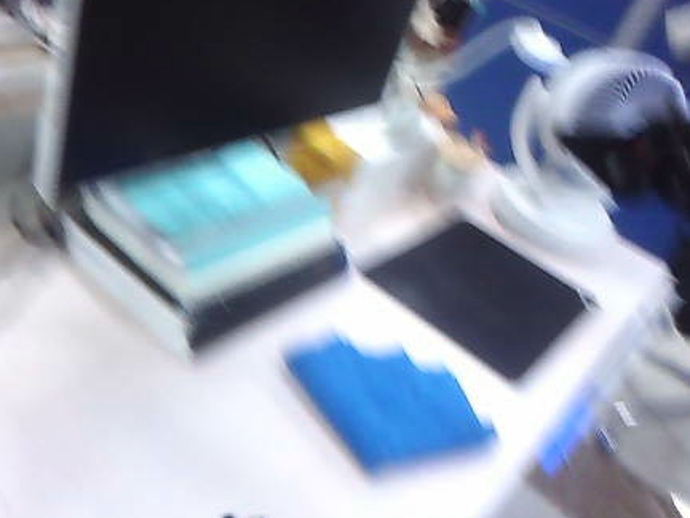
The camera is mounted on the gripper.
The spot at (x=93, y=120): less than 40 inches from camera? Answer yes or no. yes
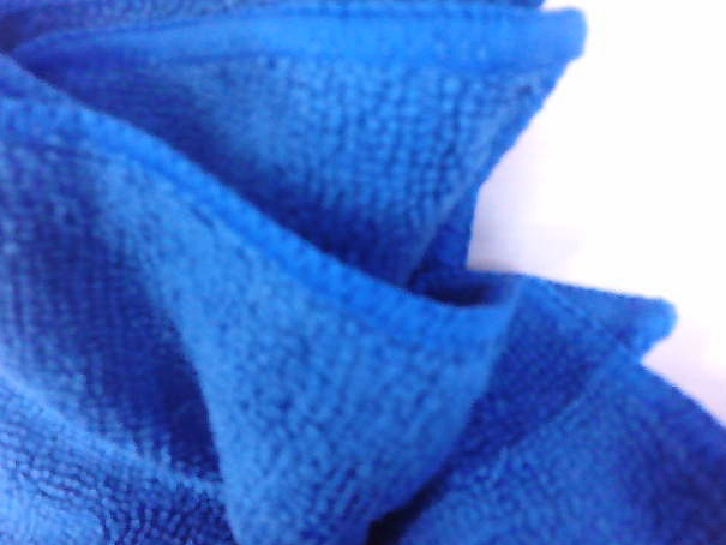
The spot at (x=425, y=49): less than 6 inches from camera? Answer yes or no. yes
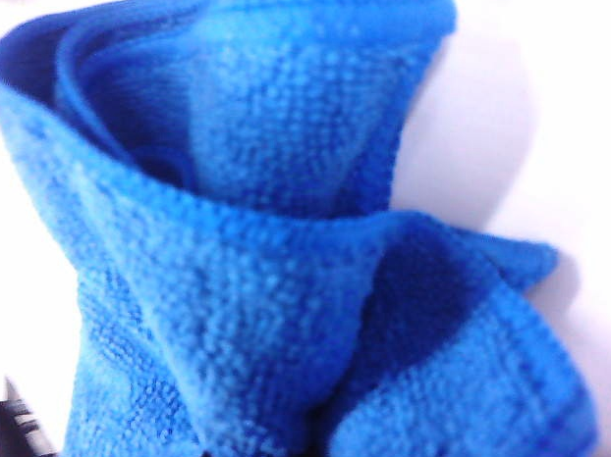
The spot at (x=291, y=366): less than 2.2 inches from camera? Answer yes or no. no
